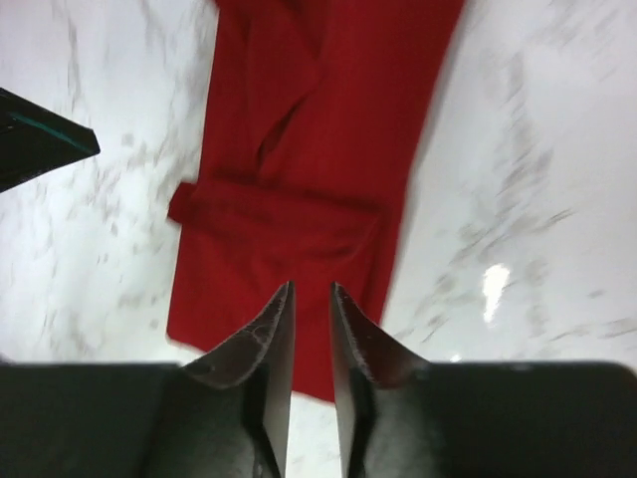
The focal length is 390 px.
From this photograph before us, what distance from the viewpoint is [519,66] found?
0.262 meters

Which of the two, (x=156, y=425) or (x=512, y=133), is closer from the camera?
(x=156, y=425)

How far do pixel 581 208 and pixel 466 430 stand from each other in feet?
0.931

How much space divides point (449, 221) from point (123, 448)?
28.3 cm

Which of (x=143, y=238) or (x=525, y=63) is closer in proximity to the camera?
(x=525, y=63)

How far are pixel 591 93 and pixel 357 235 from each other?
179 mm

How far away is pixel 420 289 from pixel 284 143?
154mm

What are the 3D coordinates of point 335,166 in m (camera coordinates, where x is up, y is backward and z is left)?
(0.055, -0.291, -0.014)

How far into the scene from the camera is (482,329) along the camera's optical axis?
287mm

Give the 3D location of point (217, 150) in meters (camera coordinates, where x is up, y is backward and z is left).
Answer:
(0.077, -0.334, 0.085)

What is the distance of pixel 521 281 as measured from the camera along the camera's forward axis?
0.275 metres

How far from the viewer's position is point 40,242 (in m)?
0.436

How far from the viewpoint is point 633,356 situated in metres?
0.257

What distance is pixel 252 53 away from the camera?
0.302m

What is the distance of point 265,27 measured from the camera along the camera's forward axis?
29.6 centimetres

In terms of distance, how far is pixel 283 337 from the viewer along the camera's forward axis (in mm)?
101

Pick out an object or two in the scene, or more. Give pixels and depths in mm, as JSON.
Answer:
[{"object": "shirt", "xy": [318, 129], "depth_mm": 292}]

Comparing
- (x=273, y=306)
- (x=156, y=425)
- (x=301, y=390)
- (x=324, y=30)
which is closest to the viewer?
(x=156, y=425)
